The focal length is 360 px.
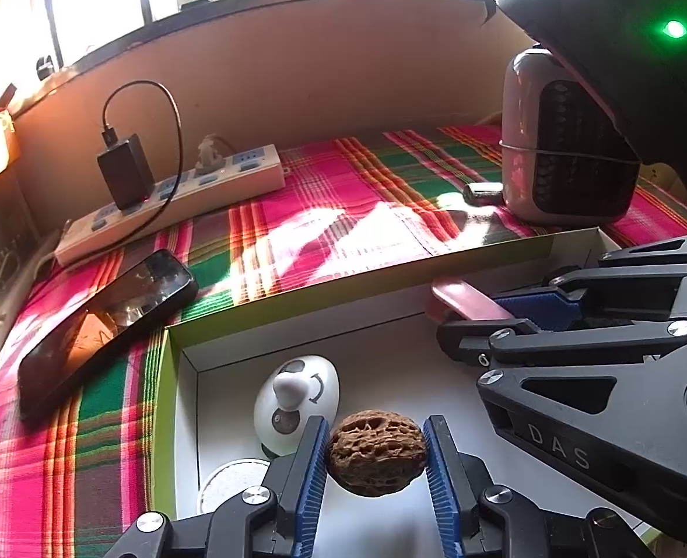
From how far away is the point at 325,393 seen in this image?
131mm

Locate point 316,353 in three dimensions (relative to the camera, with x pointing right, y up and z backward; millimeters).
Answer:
(-13, -36, -172)

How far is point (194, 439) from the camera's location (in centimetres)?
14.0

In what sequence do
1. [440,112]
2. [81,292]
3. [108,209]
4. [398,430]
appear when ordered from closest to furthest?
1. [398,430]
2. [81,292]
3. [108,209]
4. [440,112]

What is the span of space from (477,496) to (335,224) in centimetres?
22.0

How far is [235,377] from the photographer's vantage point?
0.548ft

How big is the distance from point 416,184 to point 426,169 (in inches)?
1.46

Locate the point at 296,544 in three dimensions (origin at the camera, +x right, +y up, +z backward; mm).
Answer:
(-12, -56, -61)

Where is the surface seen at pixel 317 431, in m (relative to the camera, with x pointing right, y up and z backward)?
(-0.009, -0.046, -0.103)

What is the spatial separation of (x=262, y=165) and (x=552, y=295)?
10.89 inches

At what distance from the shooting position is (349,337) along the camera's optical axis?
17.7cm

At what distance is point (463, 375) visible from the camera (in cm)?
15.2

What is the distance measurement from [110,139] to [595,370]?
401 millimetres

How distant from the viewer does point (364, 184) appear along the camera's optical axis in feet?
1.048

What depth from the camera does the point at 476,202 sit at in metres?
0.273

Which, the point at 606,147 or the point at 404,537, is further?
the point at 606,147

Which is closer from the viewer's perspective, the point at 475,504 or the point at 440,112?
the point at 475,504

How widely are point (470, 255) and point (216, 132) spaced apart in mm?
394

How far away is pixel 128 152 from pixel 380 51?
32.6 centimetres

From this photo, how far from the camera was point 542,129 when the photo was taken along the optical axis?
0.632 ft

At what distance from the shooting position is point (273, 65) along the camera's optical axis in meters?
0.396

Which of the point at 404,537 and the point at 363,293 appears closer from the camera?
the point at 404,537

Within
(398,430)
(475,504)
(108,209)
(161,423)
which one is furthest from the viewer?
(108,209)
